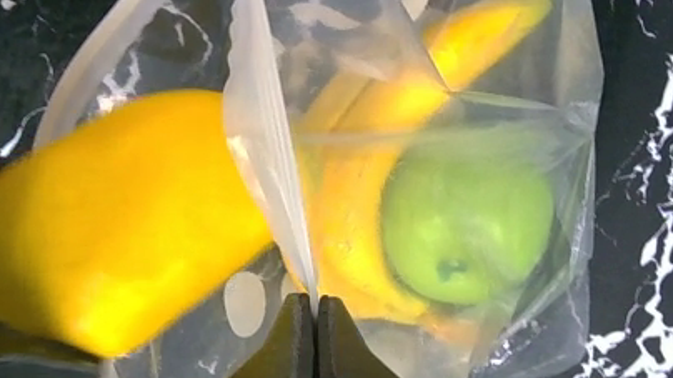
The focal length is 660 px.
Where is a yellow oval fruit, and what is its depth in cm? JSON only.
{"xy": [104, 235], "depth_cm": 16.1}
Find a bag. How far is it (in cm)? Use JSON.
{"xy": [413, 160], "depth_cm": 28.0}
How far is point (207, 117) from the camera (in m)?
0.17
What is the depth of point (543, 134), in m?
0.30
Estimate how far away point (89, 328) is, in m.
0.17
